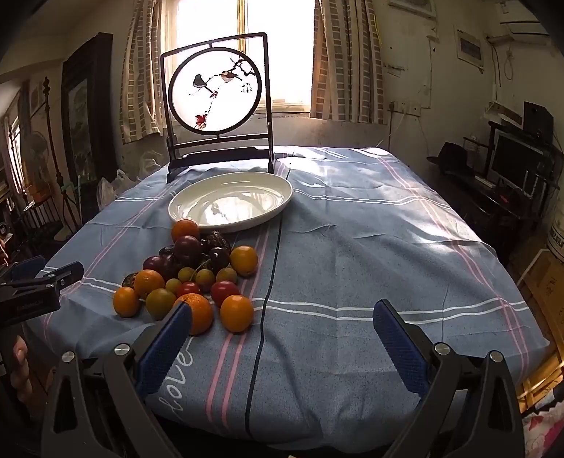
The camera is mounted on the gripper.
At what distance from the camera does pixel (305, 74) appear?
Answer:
113.7 centimetres
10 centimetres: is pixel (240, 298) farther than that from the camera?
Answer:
Yes
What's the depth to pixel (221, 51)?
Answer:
51.6 centimetres
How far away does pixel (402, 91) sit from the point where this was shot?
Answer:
105.9 centimetres
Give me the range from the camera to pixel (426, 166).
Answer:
124.6 centimetres
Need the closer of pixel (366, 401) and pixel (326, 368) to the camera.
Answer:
Pixel (366, 401)
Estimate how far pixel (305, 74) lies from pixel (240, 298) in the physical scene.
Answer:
138.5 centimetres
